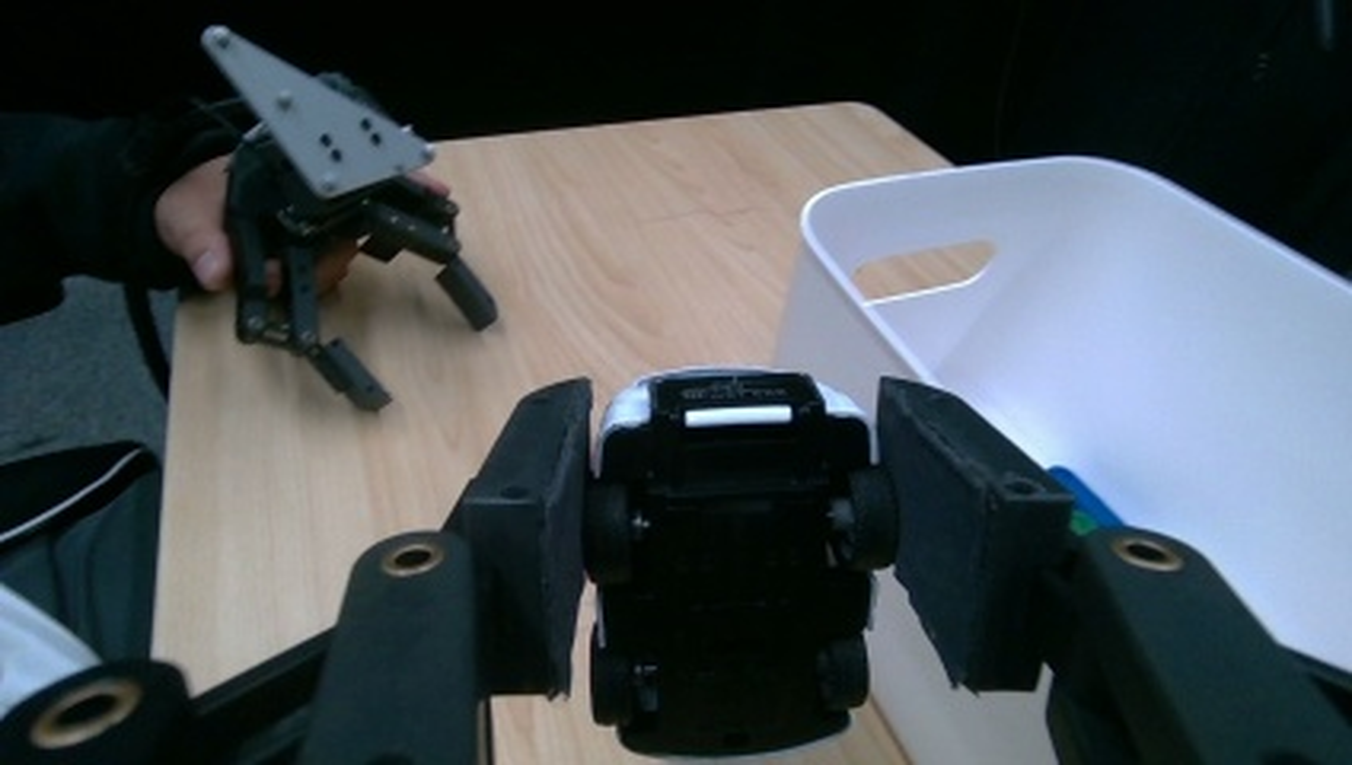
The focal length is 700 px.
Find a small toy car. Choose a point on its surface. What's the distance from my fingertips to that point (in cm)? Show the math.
Where the fingertips would meet: at (729, 424), depth ≈ 11.2 cm
Small toy car: at (725, 559), depth ≈ 9.3 cm
Ahead = object depth - fingertip depth = 9.3 - 11.2 = -1.9 cm
Right of the fingertips ≈ -0.2 cm
Down from the fingertips ≈ 1.7 cm
Distance = √(ahead² + right² + down²) = √((-1.9)² + (-0.2)² + 1.7²) = 2.6 cm
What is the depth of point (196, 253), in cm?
31.8
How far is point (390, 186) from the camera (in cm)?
36.0
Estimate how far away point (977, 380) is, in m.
0.373
